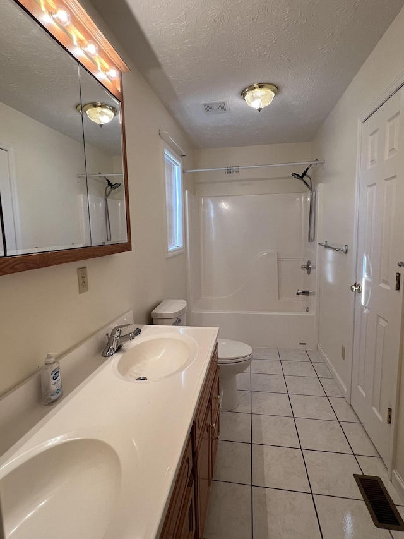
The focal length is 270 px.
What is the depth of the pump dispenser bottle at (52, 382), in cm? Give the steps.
Opposite edges: (48, 353), (52, 404)
Real size ≈ 17.3 cm
Size in the image = sqrt((52 - 48)^2 + (404 - 353)^2) = 51 px
Depth = focal length * real size / size in the image = 270 * 17.3 / 51 = 91.6 cm
